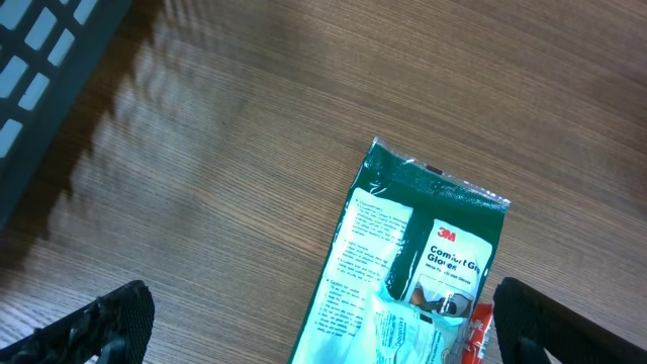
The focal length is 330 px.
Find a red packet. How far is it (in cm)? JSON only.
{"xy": [477, 334], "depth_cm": 25.0}
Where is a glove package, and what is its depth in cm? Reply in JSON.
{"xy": [374, 232], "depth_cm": 26.5}
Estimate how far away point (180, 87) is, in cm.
28.7
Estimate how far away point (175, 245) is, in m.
0.26
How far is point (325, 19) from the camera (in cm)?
31.0
